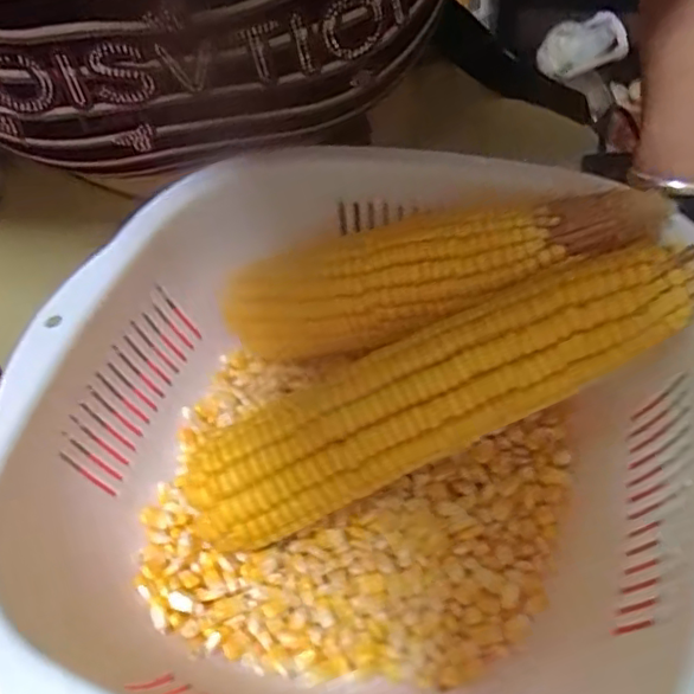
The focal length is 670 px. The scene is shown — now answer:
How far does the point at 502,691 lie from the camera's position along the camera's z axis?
0.834ft

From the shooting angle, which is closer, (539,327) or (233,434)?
(539,327)

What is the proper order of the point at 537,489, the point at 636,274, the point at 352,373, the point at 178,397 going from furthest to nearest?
the point at 178,397 > the point at 537,489 > the point at 352,373 > the point at 636,274

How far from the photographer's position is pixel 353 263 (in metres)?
0.296

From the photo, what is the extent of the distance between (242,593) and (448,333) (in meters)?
0.141

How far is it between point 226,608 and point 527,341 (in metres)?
0.162

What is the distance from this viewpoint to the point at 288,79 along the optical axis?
287mm

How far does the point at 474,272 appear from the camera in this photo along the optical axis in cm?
27.2

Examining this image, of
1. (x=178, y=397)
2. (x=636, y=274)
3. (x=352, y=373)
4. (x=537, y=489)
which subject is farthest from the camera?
(x=178, y=397)

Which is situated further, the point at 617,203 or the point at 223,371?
the point at 223,371

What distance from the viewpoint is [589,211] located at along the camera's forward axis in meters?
0.265

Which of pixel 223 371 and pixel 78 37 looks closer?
pixel 78 37

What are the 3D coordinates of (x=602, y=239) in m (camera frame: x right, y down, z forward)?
(0.100, -0.042, 0.262)

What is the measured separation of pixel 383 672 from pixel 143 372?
0.555ft

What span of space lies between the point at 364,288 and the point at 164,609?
15.8cm

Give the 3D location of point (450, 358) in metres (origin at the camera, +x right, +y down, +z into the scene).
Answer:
(0.038, 0.004, 0.247)

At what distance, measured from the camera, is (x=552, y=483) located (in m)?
0.297

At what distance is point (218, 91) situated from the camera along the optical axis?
28.6cm

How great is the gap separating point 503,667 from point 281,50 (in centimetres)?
26.3

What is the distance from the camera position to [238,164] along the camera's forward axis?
32.4 cm

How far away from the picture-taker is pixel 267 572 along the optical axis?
0.282 metres

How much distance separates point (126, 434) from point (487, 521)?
167mm

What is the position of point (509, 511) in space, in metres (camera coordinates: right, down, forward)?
(0.072, 0.072, 0.293)
